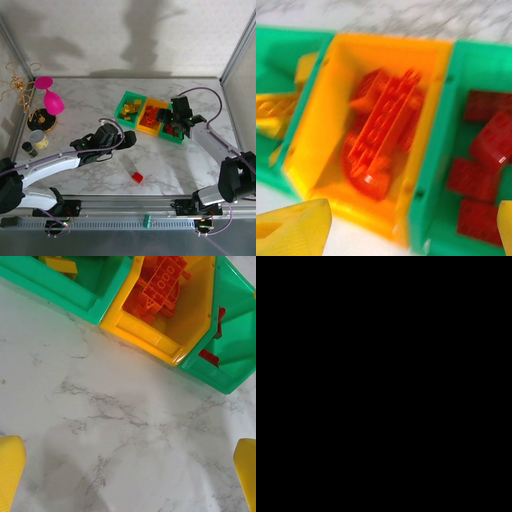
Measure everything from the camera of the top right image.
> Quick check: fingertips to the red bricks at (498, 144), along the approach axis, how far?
8.6 cm
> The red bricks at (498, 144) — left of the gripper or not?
no
